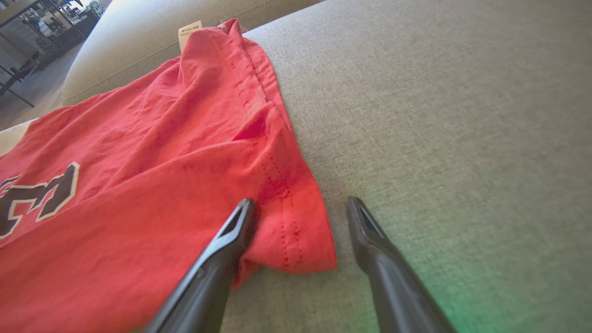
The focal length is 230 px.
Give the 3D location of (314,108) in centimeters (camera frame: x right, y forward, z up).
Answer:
(1.1, 13.9, 3.5)

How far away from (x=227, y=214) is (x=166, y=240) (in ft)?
0.10

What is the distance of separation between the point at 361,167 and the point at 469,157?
0.04 meters

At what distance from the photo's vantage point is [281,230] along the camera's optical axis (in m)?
0.09

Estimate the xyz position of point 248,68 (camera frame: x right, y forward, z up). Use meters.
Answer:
(-0.034, 0.164, 0.070)

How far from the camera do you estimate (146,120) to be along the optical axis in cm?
16.7

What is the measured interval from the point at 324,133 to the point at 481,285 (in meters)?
0.09

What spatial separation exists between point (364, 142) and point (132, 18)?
640 millimetres

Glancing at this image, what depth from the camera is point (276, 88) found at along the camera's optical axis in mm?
153

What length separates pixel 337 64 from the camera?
6.15 inches

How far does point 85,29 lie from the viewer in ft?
6.33

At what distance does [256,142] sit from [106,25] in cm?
71.4

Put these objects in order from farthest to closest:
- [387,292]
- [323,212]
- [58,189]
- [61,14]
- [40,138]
[61,14]
[40,138]
[58,189]
[323,212]
[387,292]

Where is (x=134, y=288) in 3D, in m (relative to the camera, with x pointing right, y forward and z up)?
(-0.066, 0.093, -0.050)

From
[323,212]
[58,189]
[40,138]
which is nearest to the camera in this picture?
[323,212]

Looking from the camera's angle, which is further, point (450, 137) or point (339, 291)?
point (450, 137)

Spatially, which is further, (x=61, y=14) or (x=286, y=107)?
(x=61, y=14)

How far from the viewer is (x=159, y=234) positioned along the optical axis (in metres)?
0.11

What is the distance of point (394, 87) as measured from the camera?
13.1 centimetres

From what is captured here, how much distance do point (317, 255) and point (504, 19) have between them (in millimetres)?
190

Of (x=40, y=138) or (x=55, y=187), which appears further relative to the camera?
(x=40, y=138)

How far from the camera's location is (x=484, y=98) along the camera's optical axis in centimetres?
11.2

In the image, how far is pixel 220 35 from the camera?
19.2 centimetres
